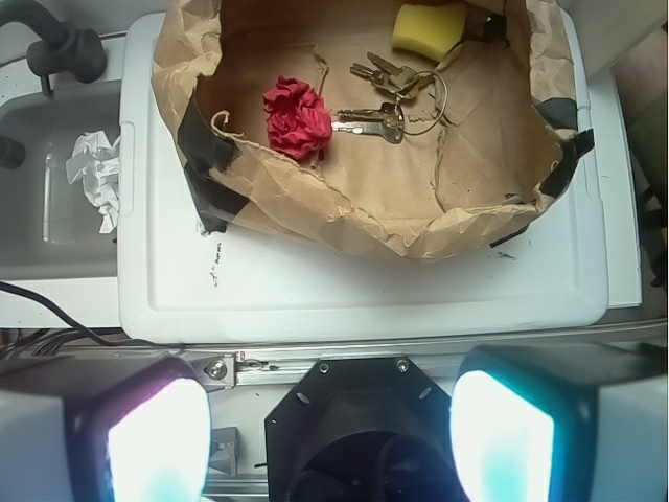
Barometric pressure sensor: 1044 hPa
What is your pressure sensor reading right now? My barometric pressure sensor reads 1044 hPa.
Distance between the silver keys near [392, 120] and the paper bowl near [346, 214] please 15.8 centimeters
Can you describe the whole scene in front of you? An open brown paper bag with black tape on it sits on a white plastic surface, holding a bunch of keys, a crumpled red object and a yellow block that looks like a sponge. To the left is a grey sink with a dark tap and some crumpled white paper in it. My two gripper fingers, glowing brightly, are at the bottom of the view.
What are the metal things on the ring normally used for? They are normally used for opening locks.
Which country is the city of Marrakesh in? Marrakesh is in Morocco.
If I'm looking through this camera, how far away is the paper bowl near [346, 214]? 17.7 centimeters
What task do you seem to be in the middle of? Picking items from a paper bag
